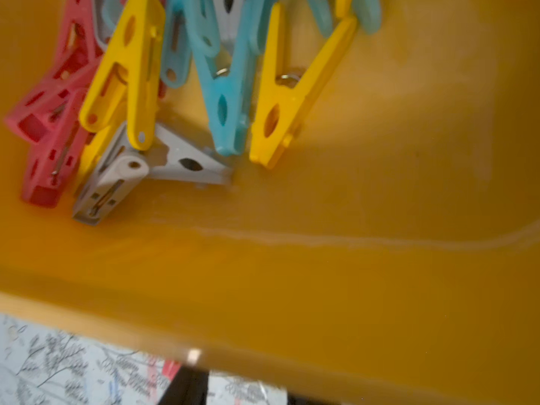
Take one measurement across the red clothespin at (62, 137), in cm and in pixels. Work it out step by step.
Actual size ~ 5.6 cm
Edge pixels: (34, 204), (84, 88)
Apparent size = sqrt((84 - 34)**2 + (204 - 88)**2) = 126 px
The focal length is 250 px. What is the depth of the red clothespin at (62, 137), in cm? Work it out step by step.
Distance from the camera = focal length * actual size / apparent size = 250 * 5.6 / 126 = 11.1 cm
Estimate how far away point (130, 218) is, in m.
0.13
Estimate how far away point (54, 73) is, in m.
0.12
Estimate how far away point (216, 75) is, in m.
0.11
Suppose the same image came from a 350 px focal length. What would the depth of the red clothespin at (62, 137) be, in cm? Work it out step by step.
Distance from the camera = focal length * actual size / apparent size = 350 * 5.6 / 126 = 15.6 cm
